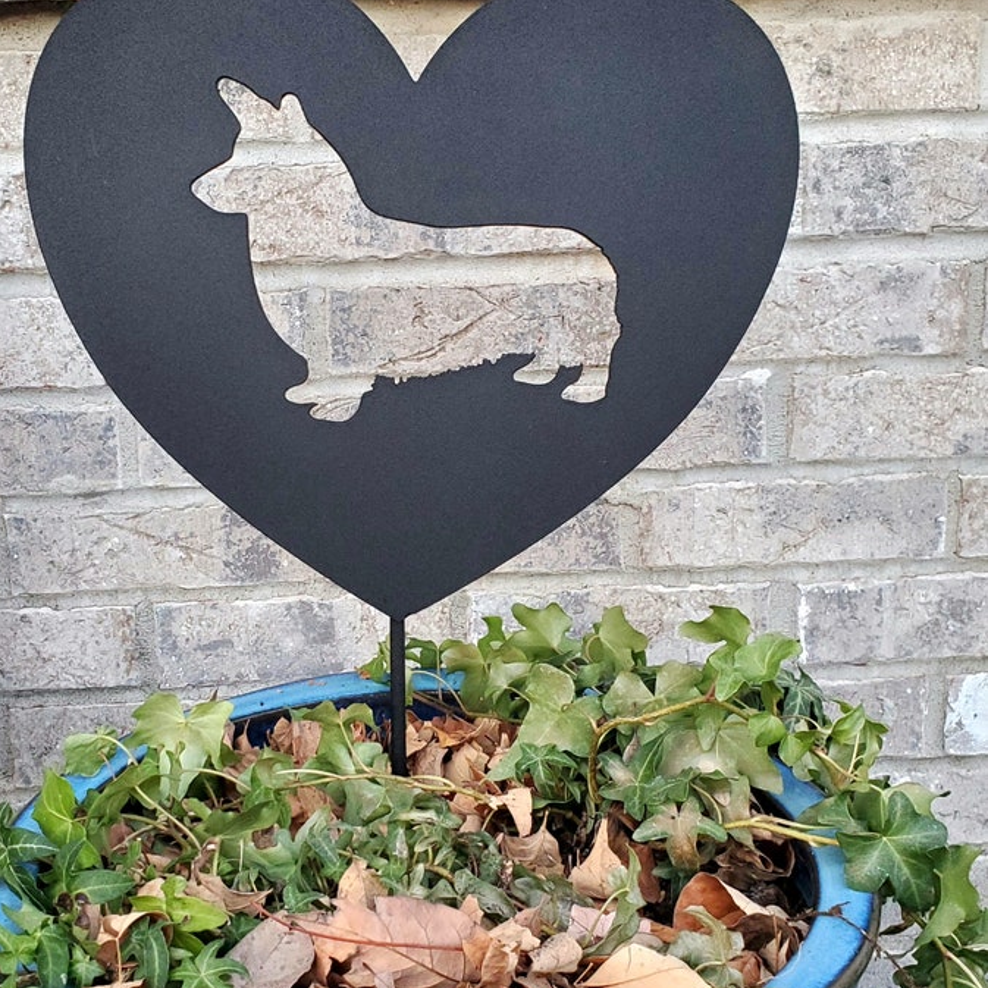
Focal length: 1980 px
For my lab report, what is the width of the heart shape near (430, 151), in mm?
about 342 mm
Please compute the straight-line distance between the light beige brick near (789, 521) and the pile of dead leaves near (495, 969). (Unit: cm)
about 62.5 cm
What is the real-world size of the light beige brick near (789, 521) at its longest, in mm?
about 211 mm
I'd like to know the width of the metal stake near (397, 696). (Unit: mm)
about 7 mm
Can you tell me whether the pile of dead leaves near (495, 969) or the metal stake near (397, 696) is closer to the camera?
the pile of dead leaves
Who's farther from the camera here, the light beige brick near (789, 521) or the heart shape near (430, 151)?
the light beige brick
